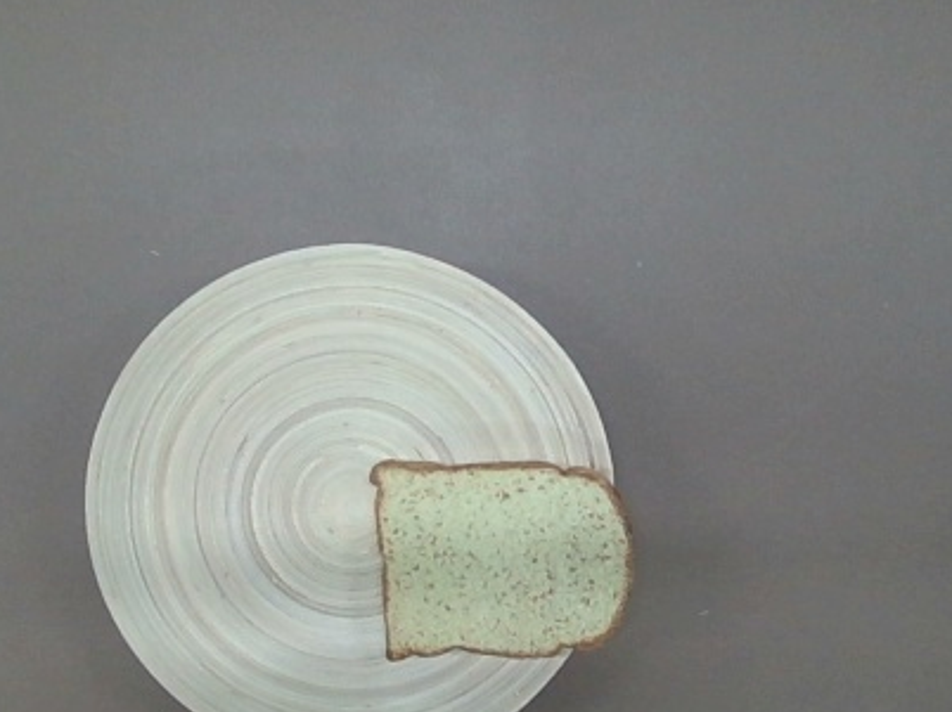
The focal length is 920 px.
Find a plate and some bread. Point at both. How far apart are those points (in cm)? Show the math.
Plate: pixel (318, 363), depth ~ 52.7 cm
Bread: pixel (507, 557), depth ~ 51.4 cm
Offset across the image ~ 15.4 cm
Depth offset = 52.7 - 51.4 = 1.3 cm
Straight-line distance = sqrt(offset across the image**2 + depth offset**2) = sqrt(15.4**2 + 1.3**2) = 15.5 cm
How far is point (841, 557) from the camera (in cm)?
55.5
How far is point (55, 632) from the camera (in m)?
0.57
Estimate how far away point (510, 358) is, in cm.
51.4
